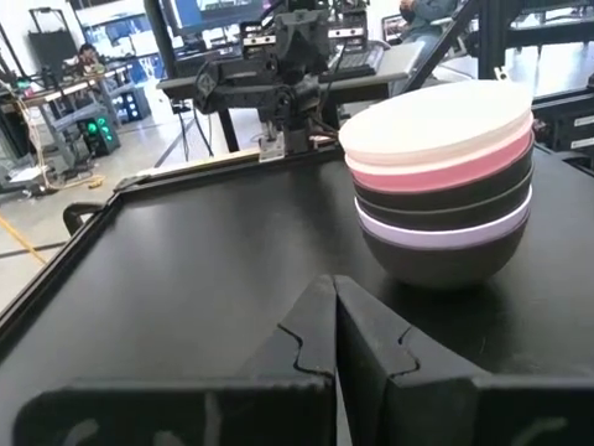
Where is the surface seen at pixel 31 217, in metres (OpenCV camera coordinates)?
(-2.239, -0.047, 3.348)

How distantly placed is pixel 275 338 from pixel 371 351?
0.017m

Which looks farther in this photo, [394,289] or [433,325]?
[394,289]

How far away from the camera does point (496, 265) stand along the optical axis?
0.328 meters

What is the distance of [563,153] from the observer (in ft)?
1.898

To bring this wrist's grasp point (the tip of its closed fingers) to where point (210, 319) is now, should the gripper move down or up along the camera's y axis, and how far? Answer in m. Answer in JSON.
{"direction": "down", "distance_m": 0.079}

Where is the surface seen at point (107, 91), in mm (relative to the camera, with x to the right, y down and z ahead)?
(-2280, -1581, 4789)

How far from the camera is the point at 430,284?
1.121 feet

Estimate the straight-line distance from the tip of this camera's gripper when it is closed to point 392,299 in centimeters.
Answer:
29.1

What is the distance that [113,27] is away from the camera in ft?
16.538

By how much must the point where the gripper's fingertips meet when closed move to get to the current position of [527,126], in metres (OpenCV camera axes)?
(0.155, -0.089, 0.176)

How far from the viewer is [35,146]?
3.926m

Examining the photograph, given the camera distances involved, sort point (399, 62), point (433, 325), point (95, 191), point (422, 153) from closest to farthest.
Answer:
point (422, 153) < point (433, 325) < point (399, 62) < point (95, 191)

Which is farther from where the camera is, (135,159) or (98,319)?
(135,159)

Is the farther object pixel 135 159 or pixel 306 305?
pixel 135 159

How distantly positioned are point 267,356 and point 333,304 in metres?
0.026

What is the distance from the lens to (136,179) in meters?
0.825

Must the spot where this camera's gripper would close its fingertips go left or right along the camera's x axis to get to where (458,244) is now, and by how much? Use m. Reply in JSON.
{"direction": "right", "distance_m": 0.114}

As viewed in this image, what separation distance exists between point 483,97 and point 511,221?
0.337ft

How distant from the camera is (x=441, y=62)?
774 millimetres

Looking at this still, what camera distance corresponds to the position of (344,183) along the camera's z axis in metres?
0.638

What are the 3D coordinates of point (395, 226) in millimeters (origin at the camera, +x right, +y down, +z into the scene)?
(78, 3, 319)

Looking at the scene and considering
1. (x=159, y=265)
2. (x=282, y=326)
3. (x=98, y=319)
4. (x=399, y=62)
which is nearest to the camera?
(x=282, y=326)

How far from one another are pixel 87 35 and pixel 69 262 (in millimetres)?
5425

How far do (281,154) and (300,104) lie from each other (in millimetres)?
105

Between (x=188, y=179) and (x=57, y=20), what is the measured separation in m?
4.926

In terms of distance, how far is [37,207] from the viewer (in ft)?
11.628
